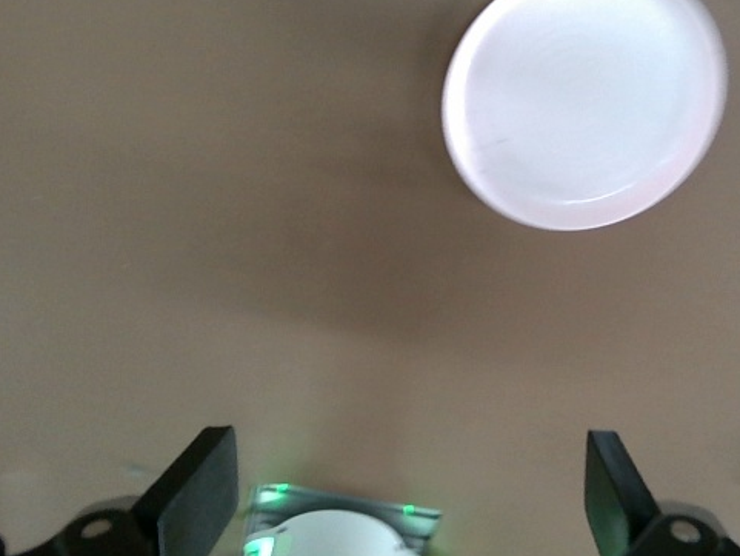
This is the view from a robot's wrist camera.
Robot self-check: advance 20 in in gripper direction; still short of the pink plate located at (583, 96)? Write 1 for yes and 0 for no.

0

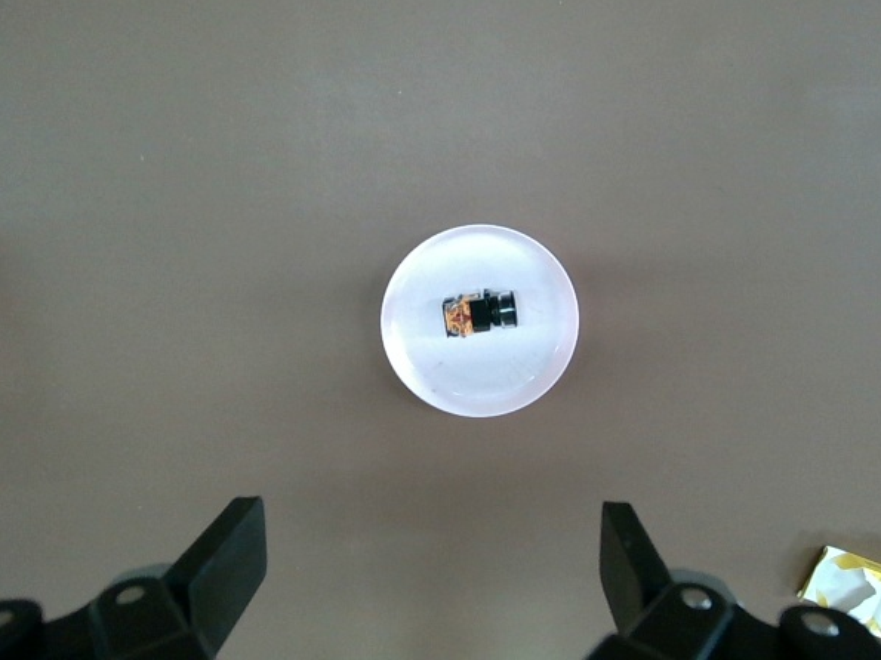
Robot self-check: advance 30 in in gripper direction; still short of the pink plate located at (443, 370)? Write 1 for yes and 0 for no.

0

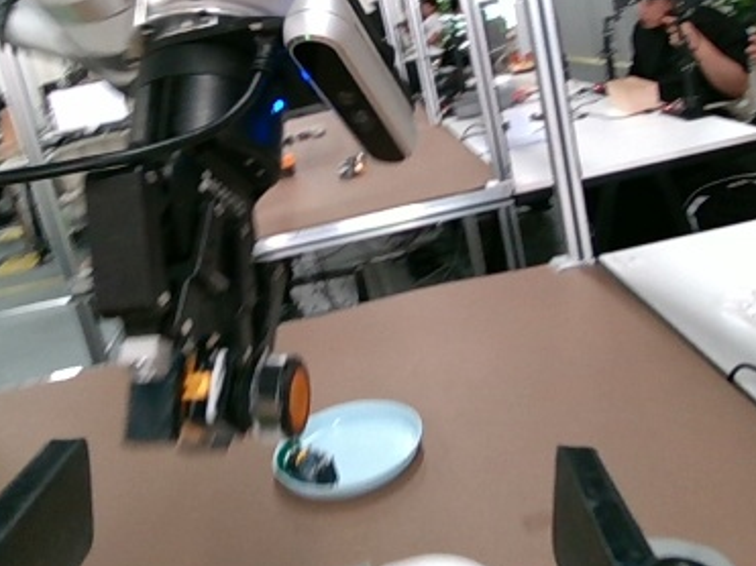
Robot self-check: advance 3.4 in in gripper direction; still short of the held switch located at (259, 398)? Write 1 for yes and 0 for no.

1

